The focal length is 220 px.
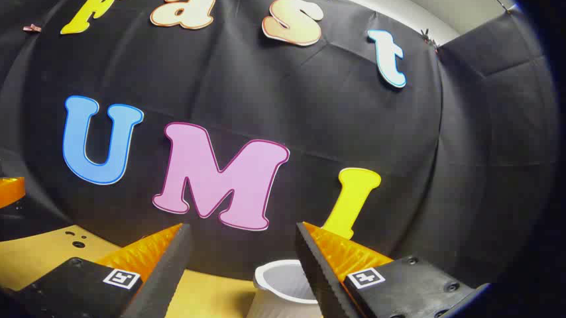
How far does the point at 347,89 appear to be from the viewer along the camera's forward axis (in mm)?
669

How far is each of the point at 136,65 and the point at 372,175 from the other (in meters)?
0.921

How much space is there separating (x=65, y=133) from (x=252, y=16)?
0.824 meters

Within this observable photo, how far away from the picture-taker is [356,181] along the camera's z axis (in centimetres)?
69.0

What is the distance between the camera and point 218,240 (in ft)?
2.075

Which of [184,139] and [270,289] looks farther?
[184,139]

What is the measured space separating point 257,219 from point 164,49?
0.721 metres

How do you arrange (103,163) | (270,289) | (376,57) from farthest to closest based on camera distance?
(376,57), (103,163), (270,289)

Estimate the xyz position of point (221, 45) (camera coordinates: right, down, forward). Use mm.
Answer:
(-189, -422, 580)

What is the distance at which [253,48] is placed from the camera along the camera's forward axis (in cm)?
60.9

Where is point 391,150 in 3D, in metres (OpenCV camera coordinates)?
(0.406, -0.022, 0.717)

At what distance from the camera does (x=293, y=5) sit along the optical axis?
64.3 cm

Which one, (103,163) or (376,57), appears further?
(376,57)

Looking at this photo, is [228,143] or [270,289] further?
[228,143]

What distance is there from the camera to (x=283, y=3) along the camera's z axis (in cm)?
63.7

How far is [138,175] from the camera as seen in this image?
0.563m

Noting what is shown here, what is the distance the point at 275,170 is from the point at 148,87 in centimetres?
51.1

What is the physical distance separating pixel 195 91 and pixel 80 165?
0.488 meters

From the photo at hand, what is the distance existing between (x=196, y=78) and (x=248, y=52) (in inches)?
7.84

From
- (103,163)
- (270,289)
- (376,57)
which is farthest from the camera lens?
(376,57)

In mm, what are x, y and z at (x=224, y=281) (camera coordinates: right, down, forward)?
(-183, 521, 636)

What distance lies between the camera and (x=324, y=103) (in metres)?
0.652

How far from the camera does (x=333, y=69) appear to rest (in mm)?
657
